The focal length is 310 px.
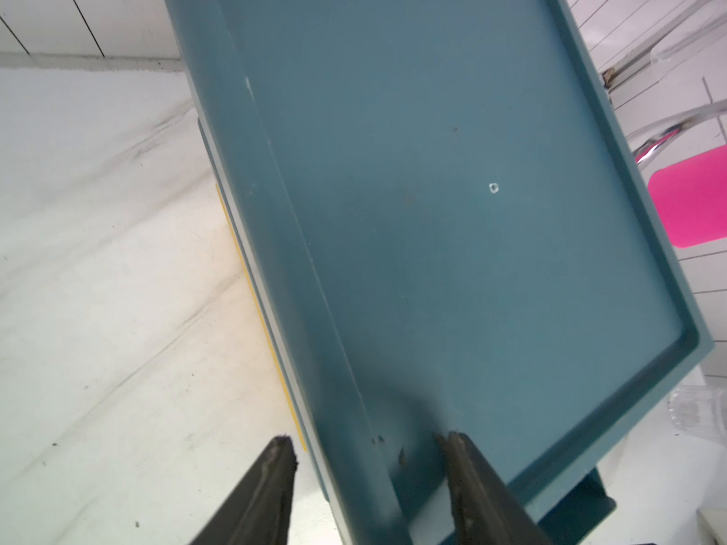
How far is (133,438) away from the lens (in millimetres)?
241

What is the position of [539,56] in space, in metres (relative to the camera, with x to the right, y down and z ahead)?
(0.084, -0.098, 0.148)

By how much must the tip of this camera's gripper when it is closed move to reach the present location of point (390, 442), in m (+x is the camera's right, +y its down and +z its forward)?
(0.009, -0.004, -0.006)

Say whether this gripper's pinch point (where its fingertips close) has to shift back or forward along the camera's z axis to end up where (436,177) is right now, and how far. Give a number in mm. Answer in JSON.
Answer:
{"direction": "forward", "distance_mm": 20}

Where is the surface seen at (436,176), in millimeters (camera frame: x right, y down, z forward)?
(27, -34, 115)

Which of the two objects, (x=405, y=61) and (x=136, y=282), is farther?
(x=136, y=282)

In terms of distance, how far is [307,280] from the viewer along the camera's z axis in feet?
0.262

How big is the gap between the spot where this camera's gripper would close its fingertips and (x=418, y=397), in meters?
0.023

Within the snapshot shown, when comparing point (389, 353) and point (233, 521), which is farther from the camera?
point (389, 353)

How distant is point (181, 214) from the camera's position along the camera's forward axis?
0.281m

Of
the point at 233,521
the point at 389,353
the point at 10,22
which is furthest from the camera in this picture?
the point at 10,22

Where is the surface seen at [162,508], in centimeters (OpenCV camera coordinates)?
(-16.1, 17.6, 24.0)

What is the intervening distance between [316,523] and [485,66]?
343 millimetres

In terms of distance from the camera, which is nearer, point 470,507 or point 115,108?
point 470,507

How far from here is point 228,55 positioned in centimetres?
8.5

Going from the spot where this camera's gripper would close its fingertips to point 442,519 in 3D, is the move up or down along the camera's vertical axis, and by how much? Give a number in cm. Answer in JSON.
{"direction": "down", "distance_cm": 1.8}

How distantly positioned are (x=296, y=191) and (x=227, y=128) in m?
0.024

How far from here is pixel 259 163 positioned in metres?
0.082

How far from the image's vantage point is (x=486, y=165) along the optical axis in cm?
12.5

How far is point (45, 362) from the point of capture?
0.758 feet

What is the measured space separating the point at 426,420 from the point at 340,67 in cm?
11.5

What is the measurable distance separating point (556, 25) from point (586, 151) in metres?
0.065

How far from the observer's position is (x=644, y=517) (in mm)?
419

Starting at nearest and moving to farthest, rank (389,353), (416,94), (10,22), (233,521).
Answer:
(233,521) < (389,353) < (416,94) < (10,22)

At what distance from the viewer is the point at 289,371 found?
0.081 metres

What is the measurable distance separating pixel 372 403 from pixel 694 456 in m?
0.667

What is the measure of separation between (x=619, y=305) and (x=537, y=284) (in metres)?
0.047
